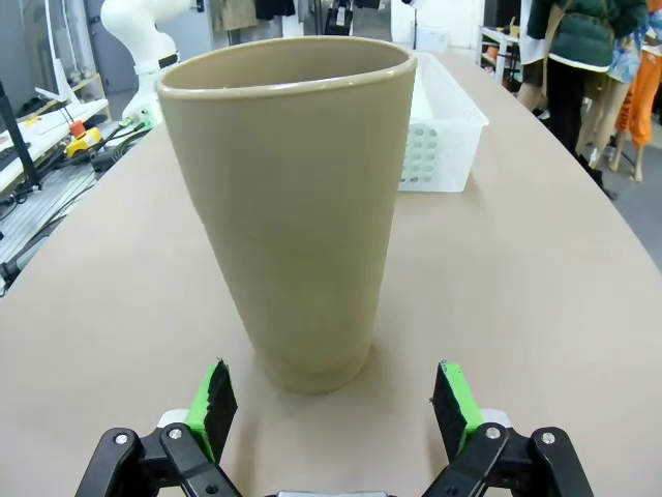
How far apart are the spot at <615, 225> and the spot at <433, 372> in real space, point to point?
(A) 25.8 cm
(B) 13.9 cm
A
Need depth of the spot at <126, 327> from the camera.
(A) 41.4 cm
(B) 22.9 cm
B
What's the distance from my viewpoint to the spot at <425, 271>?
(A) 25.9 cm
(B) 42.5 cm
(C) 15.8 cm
A
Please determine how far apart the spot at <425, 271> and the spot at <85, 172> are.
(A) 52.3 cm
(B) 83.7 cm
B
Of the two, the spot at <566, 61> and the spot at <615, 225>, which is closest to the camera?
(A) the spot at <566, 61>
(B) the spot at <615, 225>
B
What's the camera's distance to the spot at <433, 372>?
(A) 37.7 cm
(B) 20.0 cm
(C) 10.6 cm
B
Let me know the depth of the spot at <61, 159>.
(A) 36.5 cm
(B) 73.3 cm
B
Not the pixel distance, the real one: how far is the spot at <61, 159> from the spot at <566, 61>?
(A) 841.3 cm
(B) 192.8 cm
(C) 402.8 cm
B
